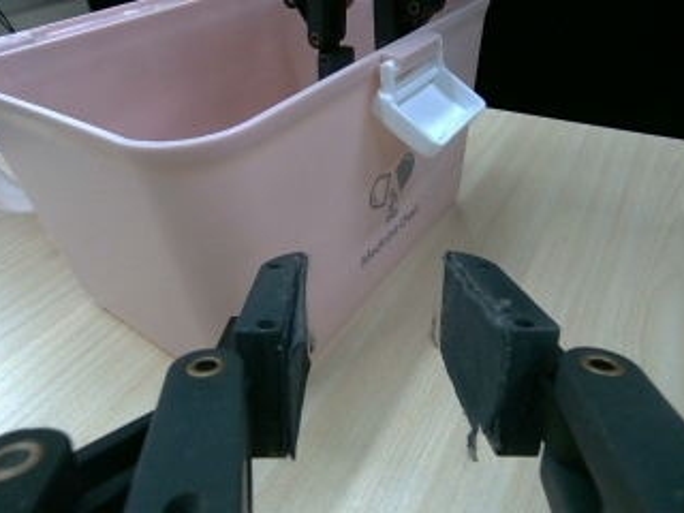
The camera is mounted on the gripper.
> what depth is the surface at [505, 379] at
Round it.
Approx. 0.07 meters.
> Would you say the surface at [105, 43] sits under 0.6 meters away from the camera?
Yes.
